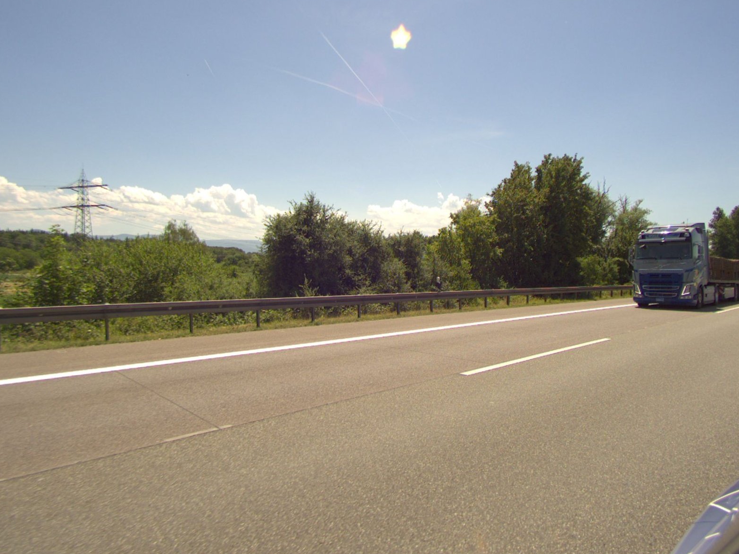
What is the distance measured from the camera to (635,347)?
9715 mm

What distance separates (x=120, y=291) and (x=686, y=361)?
23636 mm

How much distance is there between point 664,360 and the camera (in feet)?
26.9

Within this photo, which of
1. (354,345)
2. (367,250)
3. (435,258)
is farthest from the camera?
(435,258)

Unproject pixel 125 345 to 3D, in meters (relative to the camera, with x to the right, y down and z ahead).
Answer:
(-4.92, 1.34, 9.24)

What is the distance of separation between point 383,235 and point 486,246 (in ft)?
36.3

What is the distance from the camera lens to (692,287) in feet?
70.3

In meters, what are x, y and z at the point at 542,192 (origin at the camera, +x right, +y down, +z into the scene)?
(12.73, -6.01, 35.05)

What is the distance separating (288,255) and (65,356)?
10.7 metres

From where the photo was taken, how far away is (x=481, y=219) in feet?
100.0

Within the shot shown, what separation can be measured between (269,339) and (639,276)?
19.5m

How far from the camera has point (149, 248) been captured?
1003 inches

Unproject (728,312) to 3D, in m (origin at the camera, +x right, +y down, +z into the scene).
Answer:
(13.37, 1.28, 18.12)

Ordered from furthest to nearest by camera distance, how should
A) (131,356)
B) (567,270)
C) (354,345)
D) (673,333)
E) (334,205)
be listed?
(567,270) → (334,205) → (673,333) → (354,345) → (131,356)

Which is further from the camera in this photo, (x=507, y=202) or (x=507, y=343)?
(x=507, y=202)

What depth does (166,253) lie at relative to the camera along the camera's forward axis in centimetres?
2512

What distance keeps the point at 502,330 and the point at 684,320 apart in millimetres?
6955

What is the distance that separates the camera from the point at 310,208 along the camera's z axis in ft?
62.9

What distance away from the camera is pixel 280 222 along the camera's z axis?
1826 centimetres

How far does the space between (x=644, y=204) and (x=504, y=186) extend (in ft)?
166

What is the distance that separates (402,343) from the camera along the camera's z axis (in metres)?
9.90

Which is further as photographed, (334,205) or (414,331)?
(334,205)

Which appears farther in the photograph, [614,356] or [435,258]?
[435,258]
